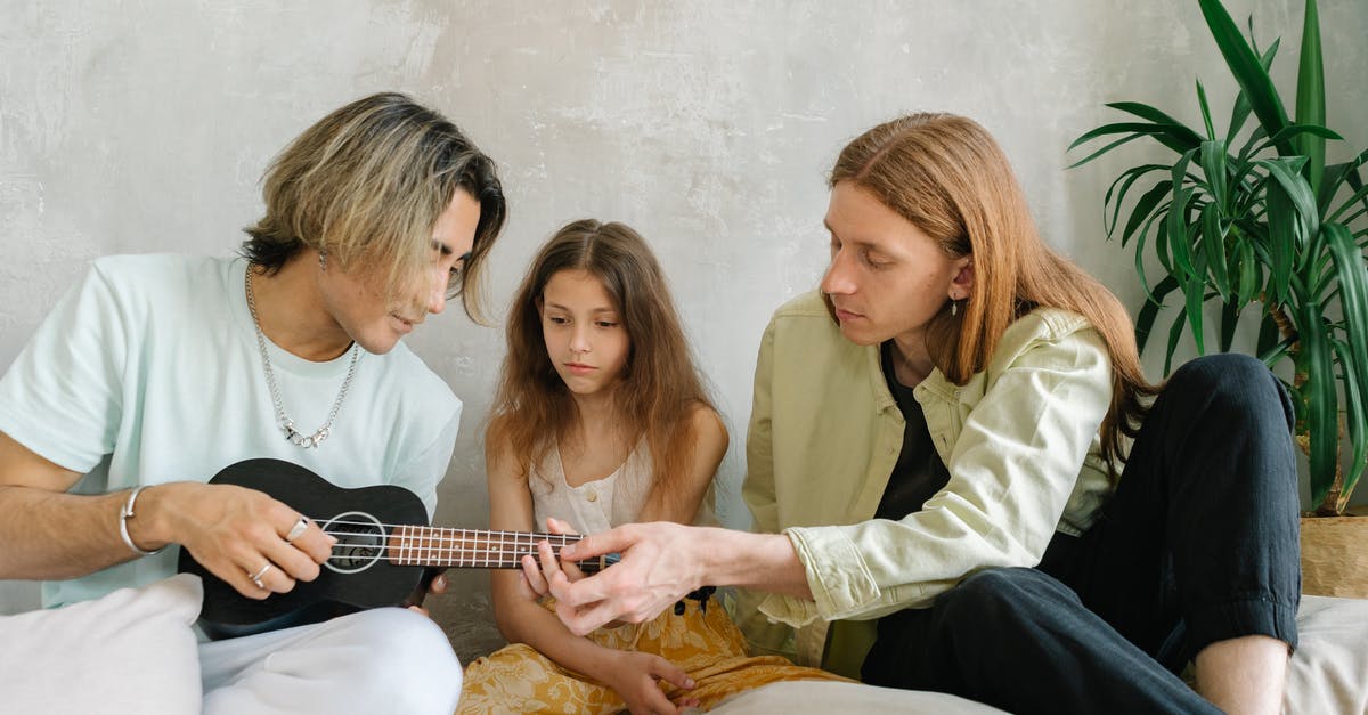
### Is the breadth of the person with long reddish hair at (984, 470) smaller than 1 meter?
Yep

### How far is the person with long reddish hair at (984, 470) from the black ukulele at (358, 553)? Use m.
Around 0.693 meters

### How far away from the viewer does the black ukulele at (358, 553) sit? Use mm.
Around 1701 millimeters

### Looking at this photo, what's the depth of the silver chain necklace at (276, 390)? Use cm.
Around 179.2 centimeters

